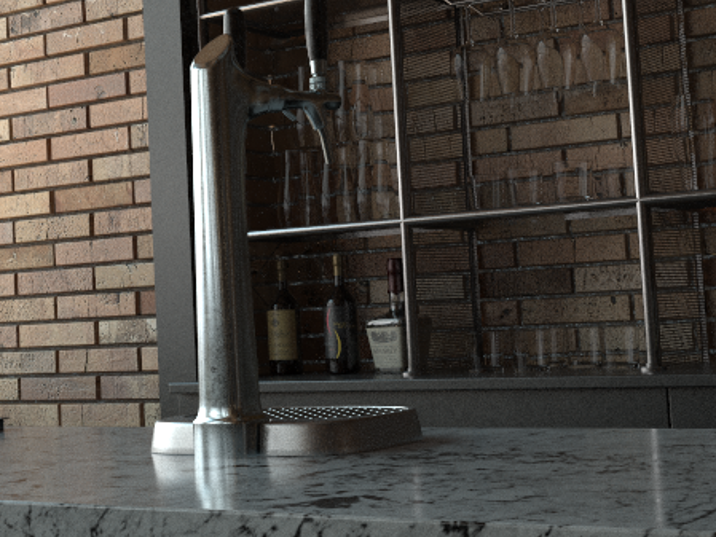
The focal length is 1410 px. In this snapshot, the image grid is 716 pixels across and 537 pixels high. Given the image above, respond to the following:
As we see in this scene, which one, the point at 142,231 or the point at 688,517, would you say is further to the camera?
the point at 142,231

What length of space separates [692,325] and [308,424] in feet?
6.12

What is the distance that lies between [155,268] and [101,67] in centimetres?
57

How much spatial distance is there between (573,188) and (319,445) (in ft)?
5.62

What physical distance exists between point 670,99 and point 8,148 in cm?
181

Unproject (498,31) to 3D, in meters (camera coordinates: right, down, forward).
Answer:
(0.34, -0.57, 3.42)

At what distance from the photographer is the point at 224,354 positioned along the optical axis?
1.53m

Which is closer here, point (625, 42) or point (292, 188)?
point (625, 42)

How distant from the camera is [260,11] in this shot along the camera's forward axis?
3.60 metres

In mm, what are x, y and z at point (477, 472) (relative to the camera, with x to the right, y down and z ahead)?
(107, 184, 1296)

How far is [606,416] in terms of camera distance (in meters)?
2.91

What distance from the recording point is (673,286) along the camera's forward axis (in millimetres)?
3110

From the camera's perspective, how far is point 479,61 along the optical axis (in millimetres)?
3235

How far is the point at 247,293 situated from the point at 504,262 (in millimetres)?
2057

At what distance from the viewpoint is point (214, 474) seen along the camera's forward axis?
4.51 feet

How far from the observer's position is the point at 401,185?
3284 millimetres

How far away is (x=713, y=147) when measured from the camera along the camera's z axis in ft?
9.84

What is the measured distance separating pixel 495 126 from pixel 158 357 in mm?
1036

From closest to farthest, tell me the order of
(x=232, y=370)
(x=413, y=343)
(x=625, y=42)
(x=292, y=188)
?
(x=232, y=370)
(x=625, y=42)
(x=413, y=343)
(x=292, y=188)

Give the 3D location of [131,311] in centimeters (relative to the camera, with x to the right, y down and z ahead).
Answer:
(-59, 11, 365)

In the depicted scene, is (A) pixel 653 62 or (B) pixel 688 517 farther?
(A) pixel 653 62

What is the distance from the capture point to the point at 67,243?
377cm

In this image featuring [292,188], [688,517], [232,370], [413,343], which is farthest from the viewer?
[292,188]
